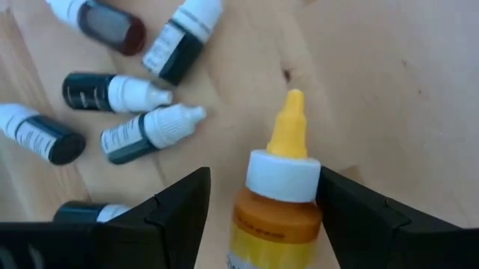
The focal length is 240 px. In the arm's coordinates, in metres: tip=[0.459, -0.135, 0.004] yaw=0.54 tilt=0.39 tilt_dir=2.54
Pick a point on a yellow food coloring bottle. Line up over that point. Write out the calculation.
Yellow food coloring bottle: pixel (278, 196)
Where the gripper would land: (263, 178)
Error right in the image ≈ 0.008 m
Error up in the image ≈ -0.001 m
Image right, in the arm's axes = (cos(yaw), sin(yaw)) = (cos(0.54), sin(0.54)) = (0.858, 0.514)
Image up, in the arm's axes = (-sin(yaw), cos(yaw)) = (-0.514, 0.858)
Move = error right × image right + error up × image up = 0.008 × (0.858, 0.514) + (-0.001) × (-0.514, 0.858) = (0.007, 0.003) m
Target = tip + move = (0.459, -0.135) + (0.007, 0.003) = (0.466, -0.132) m
Distance to move = √(0.007² + 0.003²) = 0.008 m
Lined up to begin with (within 0.02 m)? 0.008 < 0.02, so yes
